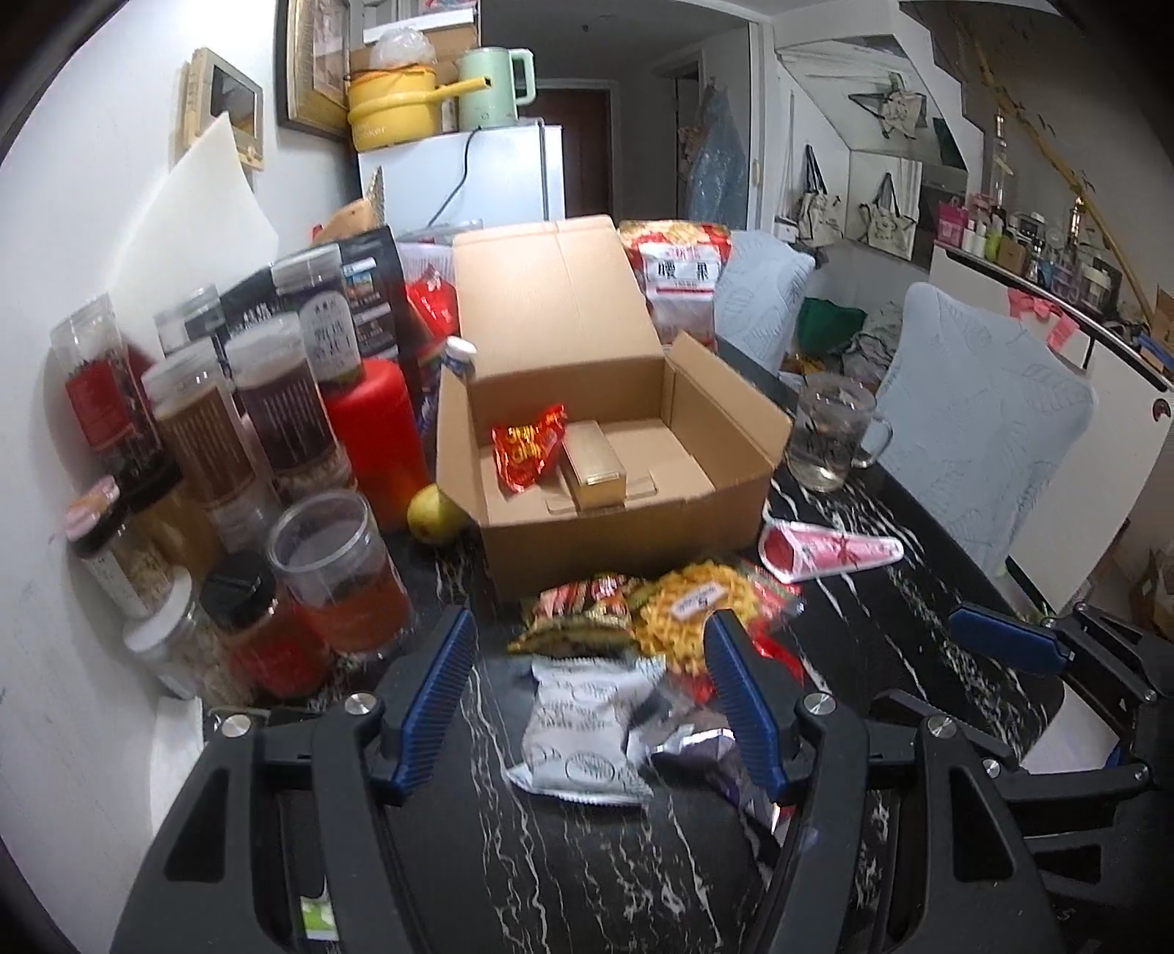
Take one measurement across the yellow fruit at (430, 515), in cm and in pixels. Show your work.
Real size ≈ 5.2 cm
Opposite edges: (413, 498), (454, 539)
Apparent size = √((454 - 413)² + (539 - 498)²) = 58 px
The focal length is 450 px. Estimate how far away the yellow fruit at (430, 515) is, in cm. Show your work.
Depth = focal length × real size / apparent size = 450 × 5.2 / 58 = 40.3 cm
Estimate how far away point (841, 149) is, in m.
1.517
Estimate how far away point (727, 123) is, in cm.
160.6
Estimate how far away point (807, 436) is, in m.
0.423
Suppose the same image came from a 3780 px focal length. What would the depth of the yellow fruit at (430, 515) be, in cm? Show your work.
Depth = focal length × real size / apparent size = 3780 × 5.2 / 58 = 338.9 cm
